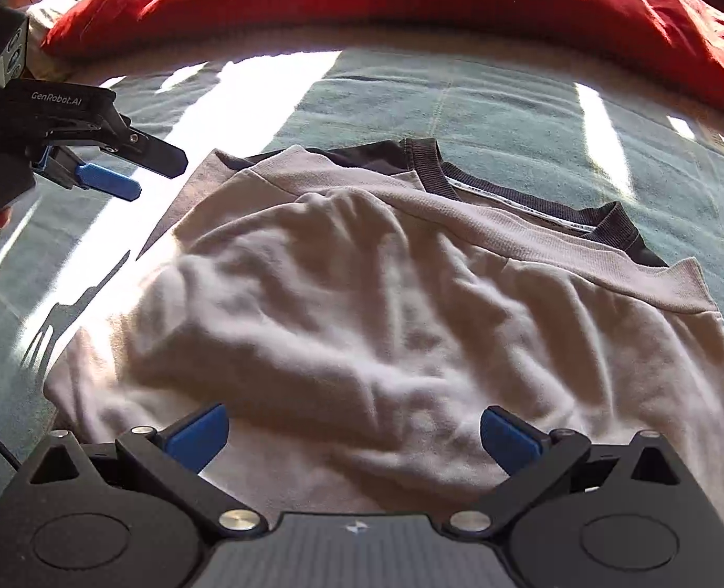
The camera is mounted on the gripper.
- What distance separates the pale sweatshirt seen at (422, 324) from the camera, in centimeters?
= 19.8
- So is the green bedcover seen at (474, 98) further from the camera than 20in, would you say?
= no
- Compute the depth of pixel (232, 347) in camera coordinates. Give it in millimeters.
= 194
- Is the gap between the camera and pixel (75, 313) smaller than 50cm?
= yes
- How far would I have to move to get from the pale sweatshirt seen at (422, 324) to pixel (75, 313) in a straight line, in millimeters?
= 264
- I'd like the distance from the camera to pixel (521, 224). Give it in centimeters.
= 22.8
